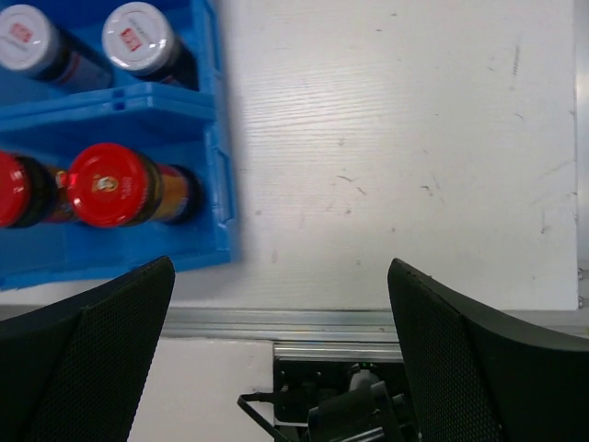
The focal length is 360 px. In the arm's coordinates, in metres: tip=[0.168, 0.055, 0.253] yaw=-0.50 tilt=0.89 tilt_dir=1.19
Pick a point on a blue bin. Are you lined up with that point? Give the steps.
Blue bin: at (177, 124)
Where the gripper would land, going straight down: (322, 240)
Error right in the image ≈ -0.138 m
Error up in the image ≈ 0.113 m
Image right, in the arm's axes = (cos(yaw), sin(yaw)) = (cos(-0.50), sin(-0.50)) = (0.878, -0.479)
Image up, in the arm's axes = (-sin(yaw), cos(yaw)) = (0.479, 0.878)
Move = error right · image right + error up · image up = -0.138 · (0.878, -0.479) + 0.113 · (0.479, 0.878) = (-0.067, 0.165) m
New position = tip + move = (0.168, 0.055) + (-0.067, 0.165) = (0.101, 0.220) m
Length of the move = √((-0.067)² + 0.165²) = 0.178 m
Lined up (within 0.02 m)? 0.178 ≥ 0.02, so no
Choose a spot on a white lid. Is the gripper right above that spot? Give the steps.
White lid: at (138, 34)
Where the gripper would land, going straight down: (322, 240)
Error right in the image ≈ -0.155 m
Error up in the image ≈ 0.182 m
Image right, in the arm's axes = (cos(yaw), sin(yaw)) = (cos(-0.50), sin(-0.50)) = (0.878, -0.479)
Image up, in the arm's axes = (-sin(yaw), cos(yaw)) = (0.479, 0.878)
Move = error right · image right + error up · image up = -0.155 · (0.878, -0.479) + 0.182 · (0.479, 0.878) = (-0.049, 0.234) m
New position = tip + move = (0.168, 0.055) + (-0.049, 0.234) = (0.119, 0.289) m
Length of the move = √((-0.049)² + 0.234²) = 0.239 m
Lined up (within 0.02 m)? 0.239 ≥ 0.02, so no
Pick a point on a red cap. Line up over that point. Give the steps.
Red cap: at (109, 184)
Where the gripper would land, going straight down: (322, 240)
Error right in the image ≈ -0.154 m
Error up in the image ≈ 0.046 m
Image right, in the arm's axes = (cos(yaw), sin(yaw)) = (cos(-0.50), sin(-0.50)) = (0.878, -0.479)
Image up, in the arm's axes = (-sin(yaw), cos(yaw)) = (0.479, 0.878)
Move = error right · image right + error up · image up = -0.154 · (0.878, -0.479) + 0.046 · (0.479, 0.878) = (-0.113, 0.114) m
New position = tip + move = (0.168, 0.055) + (-0.113, 0.114) = (0.055, 0.169) m
Length of the move = √((-0.113)² + 0.114²) = 0.161 m
Lined up already (within 0.02 m)? 0.161 ≥ 0.02, so no
